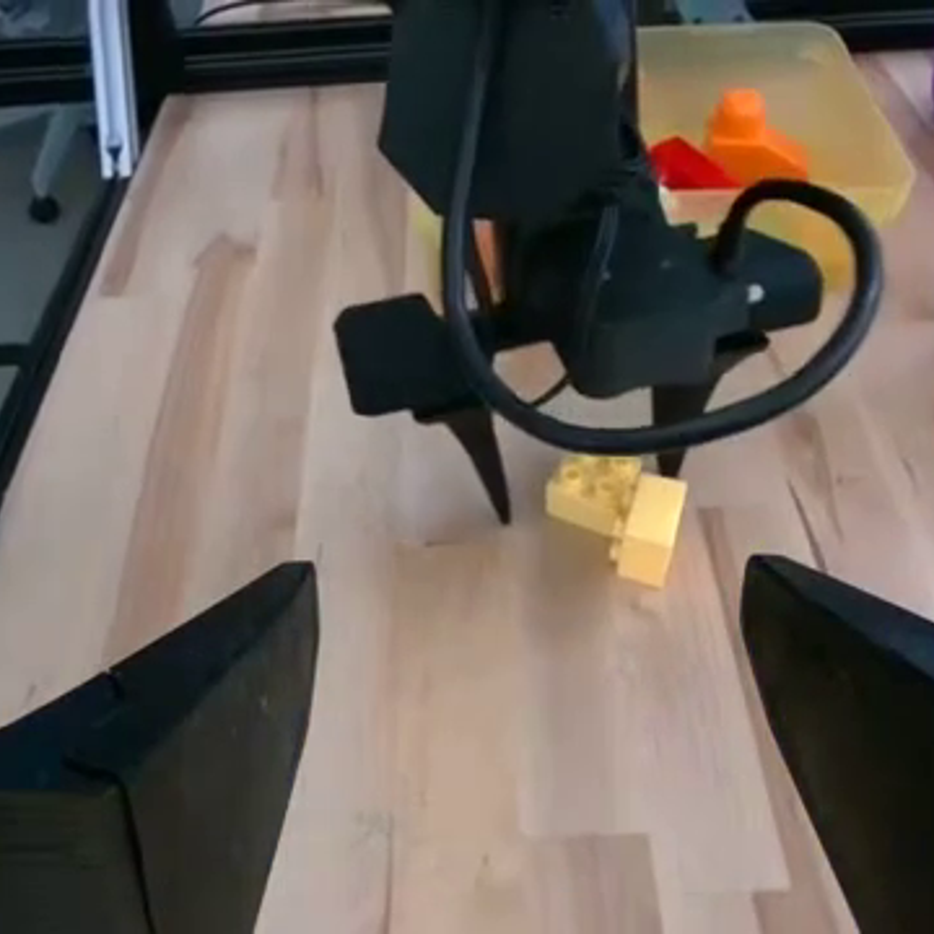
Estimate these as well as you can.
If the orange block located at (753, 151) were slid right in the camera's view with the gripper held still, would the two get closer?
no
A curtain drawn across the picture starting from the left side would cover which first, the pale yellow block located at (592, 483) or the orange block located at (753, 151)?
the pale yellow block
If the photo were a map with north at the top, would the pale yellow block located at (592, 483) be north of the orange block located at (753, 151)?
no
